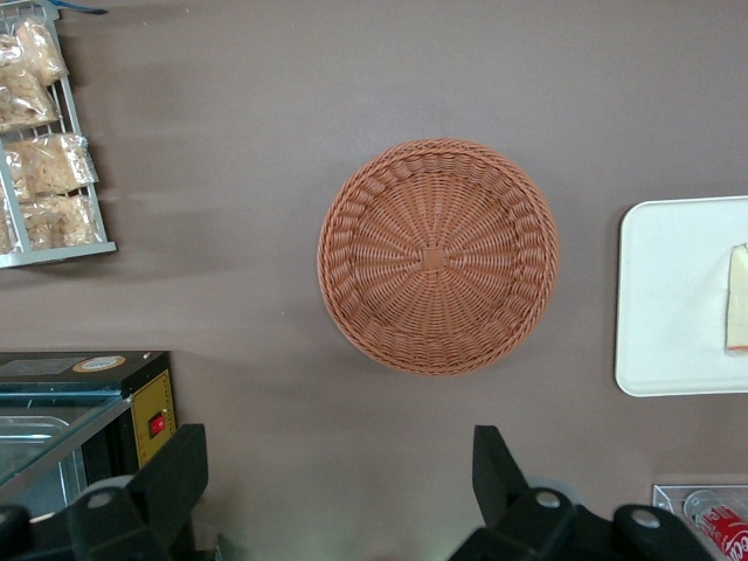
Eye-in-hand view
Please find the distance between the reddish-brown wicker basket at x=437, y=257 and the gripper's fingertips.
A: 65.2 centimeters B: 30.8 centimeters C: 44.8 centimeters D: 21.2 centimeters
Answer: C
